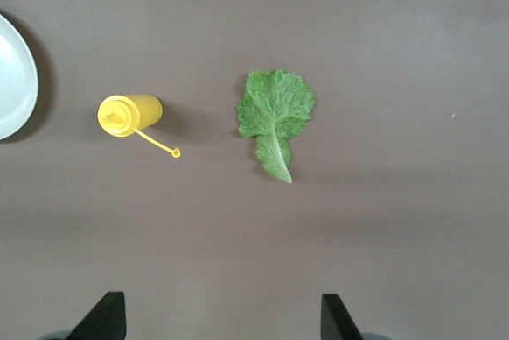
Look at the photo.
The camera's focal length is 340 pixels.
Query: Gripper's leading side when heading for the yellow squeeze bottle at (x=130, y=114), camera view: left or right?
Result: Left.
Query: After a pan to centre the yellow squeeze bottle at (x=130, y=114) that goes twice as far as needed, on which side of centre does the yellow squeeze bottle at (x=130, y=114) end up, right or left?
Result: Right.
